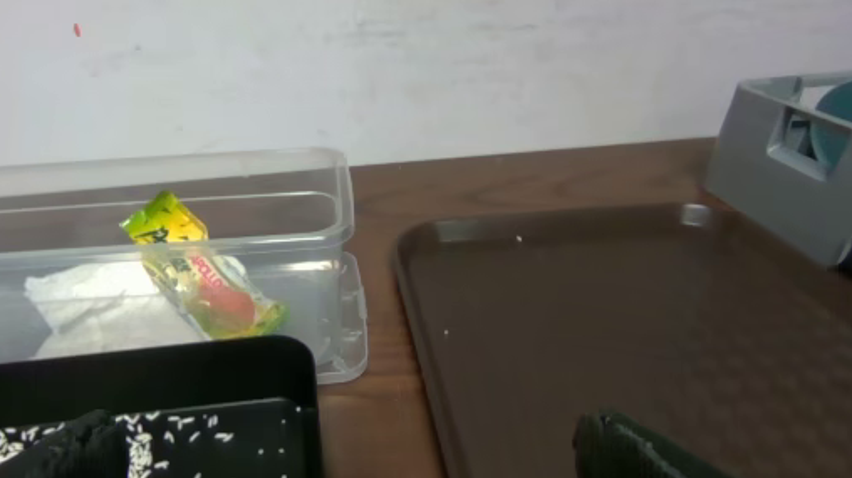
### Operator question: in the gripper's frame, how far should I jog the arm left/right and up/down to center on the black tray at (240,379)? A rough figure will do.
Left 6 cm, then down 14 cm.

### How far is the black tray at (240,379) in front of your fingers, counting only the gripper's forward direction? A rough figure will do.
About 18 cm.

